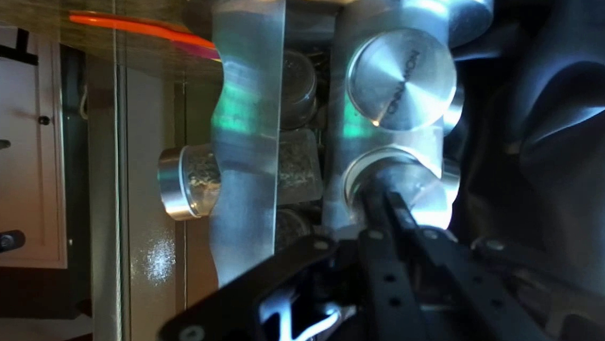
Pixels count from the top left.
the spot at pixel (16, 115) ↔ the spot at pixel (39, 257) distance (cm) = 112.4
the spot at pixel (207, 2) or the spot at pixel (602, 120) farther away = spot at pixel (602, 120)
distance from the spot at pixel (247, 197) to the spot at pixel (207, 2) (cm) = 10.8
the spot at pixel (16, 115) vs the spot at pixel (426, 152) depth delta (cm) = 290.9
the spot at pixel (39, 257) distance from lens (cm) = 309.3
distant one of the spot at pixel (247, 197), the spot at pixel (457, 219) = spot at pixel (457, 219)
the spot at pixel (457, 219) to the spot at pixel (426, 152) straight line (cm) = 23.5
